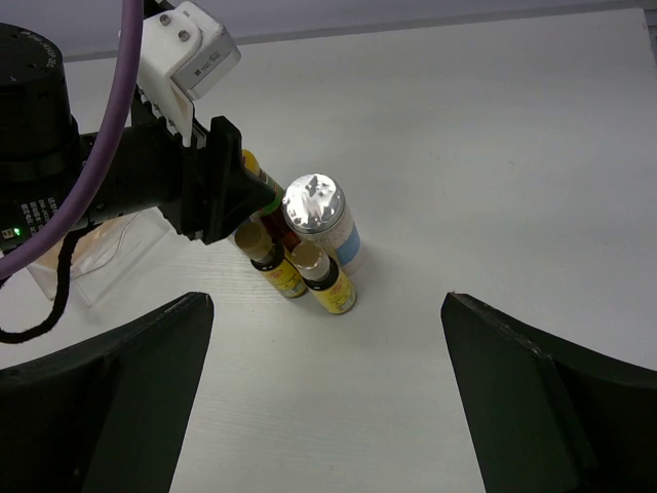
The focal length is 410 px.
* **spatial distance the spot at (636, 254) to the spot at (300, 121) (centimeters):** 44
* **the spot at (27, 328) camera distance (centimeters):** 56
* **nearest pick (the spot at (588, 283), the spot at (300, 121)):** spot at (588, 283)
